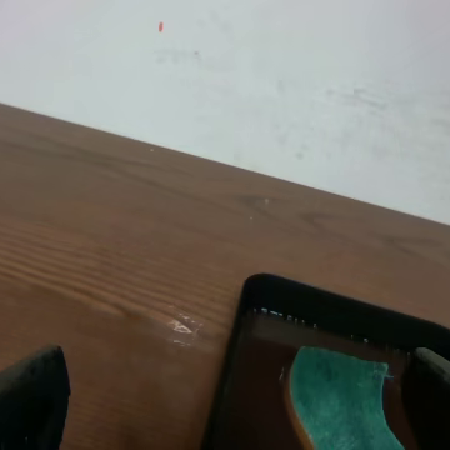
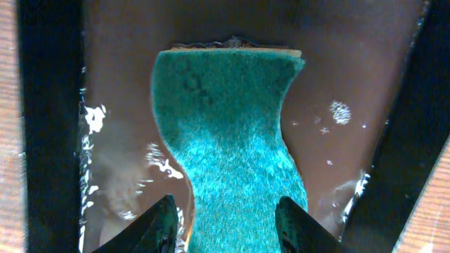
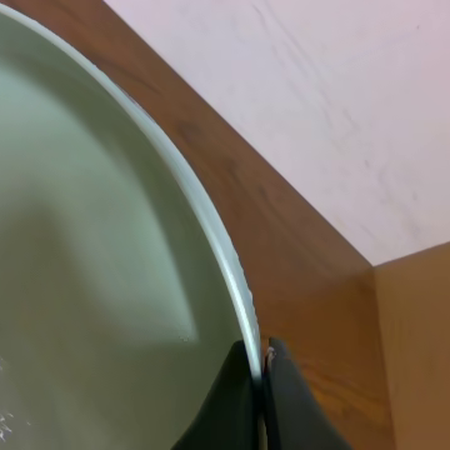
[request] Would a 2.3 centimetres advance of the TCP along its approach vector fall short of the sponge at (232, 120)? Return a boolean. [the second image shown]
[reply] true
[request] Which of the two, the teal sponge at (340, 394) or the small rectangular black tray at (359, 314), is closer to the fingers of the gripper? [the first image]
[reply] closer: the teal sponge
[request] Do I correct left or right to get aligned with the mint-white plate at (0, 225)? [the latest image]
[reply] Left for the mint-white plate at (0, 225).
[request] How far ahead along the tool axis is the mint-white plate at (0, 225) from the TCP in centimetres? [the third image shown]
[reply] The mint-white plate at (0, 225): 5 centimetres.
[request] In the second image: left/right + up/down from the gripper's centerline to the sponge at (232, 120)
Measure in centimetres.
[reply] Approximately 0 centimetres right and 2 centimetres up.
